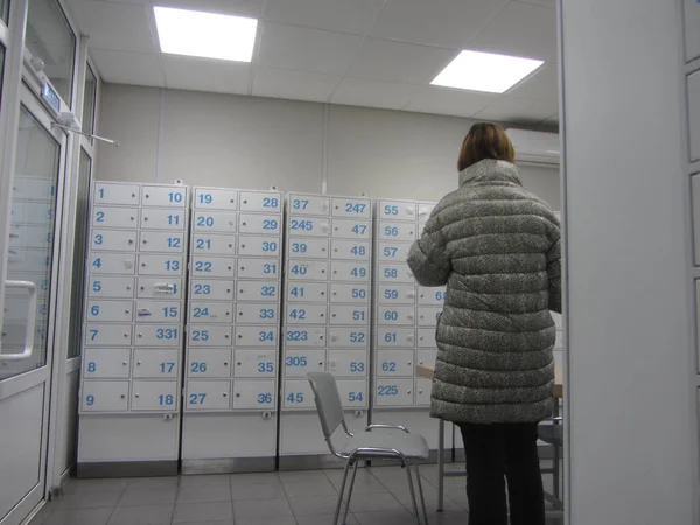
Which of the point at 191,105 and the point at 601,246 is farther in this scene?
the point at 191,105

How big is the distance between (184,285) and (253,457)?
1352 mm

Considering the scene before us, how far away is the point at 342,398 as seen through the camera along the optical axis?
12.3 ft

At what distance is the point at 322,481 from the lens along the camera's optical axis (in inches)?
136

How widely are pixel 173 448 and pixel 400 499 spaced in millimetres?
1620

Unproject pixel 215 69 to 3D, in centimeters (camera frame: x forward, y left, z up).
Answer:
(369, 100, 143)

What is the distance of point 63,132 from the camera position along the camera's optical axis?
3.05 m

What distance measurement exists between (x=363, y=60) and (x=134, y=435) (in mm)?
3093

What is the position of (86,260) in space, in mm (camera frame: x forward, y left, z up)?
(3455, 1831, 12)

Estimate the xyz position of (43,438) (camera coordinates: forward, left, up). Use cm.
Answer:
(287, 177, -101)

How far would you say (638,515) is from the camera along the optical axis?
2.68 ft

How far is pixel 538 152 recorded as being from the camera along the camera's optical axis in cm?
460

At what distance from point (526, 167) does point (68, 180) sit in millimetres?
3943

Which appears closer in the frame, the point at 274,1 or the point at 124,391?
the point at 274,1

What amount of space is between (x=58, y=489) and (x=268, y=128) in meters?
3.00

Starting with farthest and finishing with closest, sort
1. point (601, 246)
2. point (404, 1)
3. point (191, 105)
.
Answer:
point (191, 105) → point (404, 1) → point (601, 246)

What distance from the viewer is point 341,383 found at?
147 inches

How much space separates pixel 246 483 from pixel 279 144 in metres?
2.67

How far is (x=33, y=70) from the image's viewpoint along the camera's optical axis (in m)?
2.41

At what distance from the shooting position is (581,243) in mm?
951

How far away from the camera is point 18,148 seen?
247 cm

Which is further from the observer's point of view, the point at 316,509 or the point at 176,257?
the point at 176,257

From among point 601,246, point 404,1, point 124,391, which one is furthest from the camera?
point 124,391
